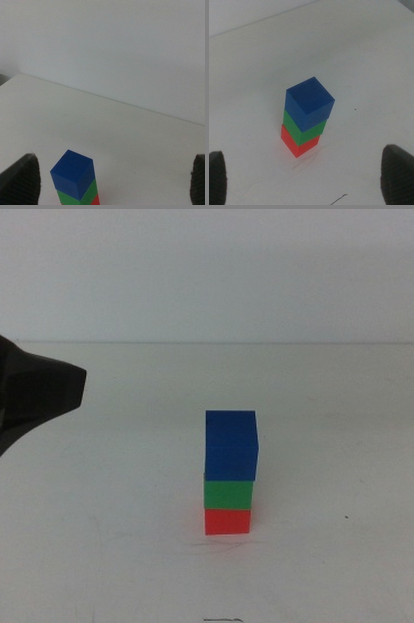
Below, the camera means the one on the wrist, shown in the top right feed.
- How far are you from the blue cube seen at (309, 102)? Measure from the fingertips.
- Around 233 mm.
